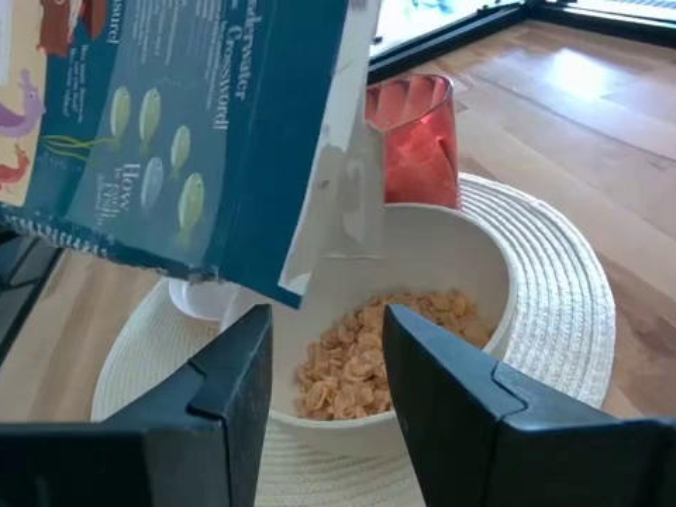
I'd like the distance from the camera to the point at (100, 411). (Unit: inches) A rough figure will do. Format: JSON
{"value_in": 13}
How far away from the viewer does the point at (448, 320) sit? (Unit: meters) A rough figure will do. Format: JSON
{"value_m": 0.25}
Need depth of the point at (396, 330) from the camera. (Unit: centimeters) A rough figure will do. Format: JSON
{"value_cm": 10}
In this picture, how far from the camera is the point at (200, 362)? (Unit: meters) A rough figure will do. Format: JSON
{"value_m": 0.07}
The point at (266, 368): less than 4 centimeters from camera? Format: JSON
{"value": false}
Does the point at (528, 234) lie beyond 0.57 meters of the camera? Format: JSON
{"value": false}
